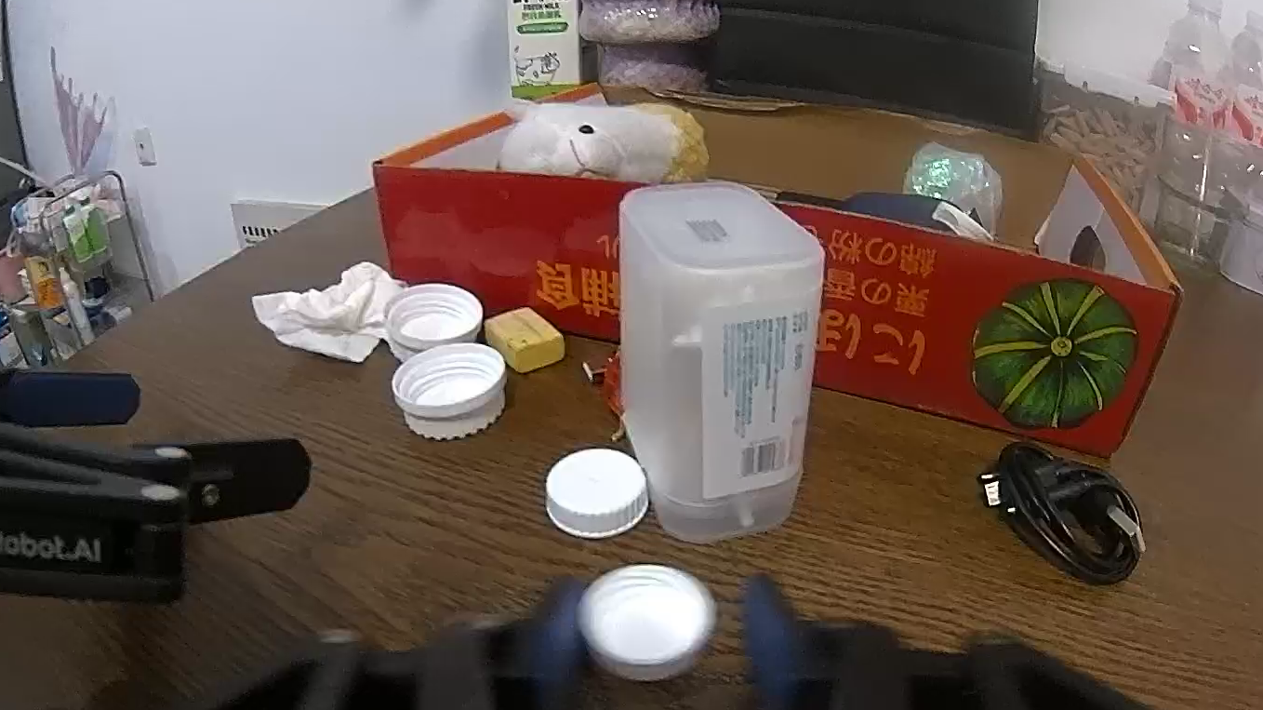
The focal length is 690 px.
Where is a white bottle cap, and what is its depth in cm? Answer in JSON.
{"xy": [593, 489], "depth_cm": 19.7}
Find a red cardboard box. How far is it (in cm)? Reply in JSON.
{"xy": [1027, 342], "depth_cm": 21.1}
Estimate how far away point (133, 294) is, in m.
1.416
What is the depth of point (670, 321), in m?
0.163
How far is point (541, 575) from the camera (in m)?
0.184
